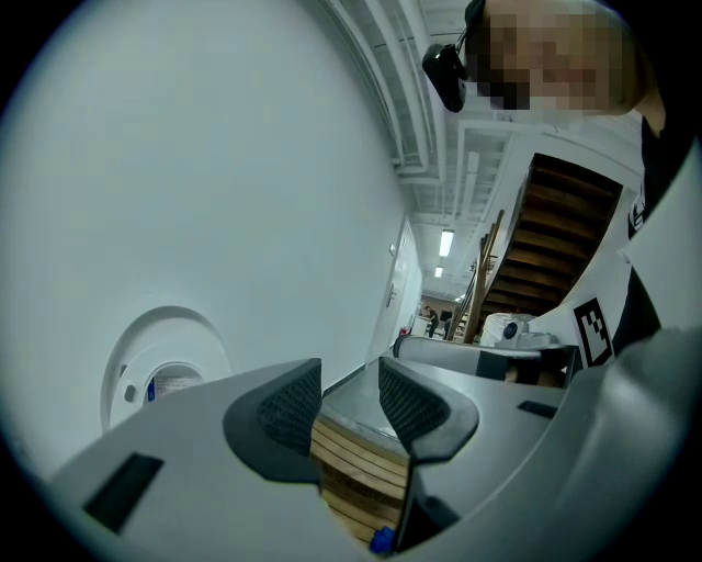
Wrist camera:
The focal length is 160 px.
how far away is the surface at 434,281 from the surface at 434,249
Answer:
2.6 feet.
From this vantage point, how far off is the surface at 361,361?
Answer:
5.6 feet.
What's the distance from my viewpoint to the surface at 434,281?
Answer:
11.4 feet.
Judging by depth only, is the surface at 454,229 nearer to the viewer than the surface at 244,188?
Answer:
No.
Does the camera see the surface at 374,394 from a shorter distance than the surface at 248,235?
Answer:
No.
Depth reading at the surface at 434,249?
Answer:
10.1 feet.
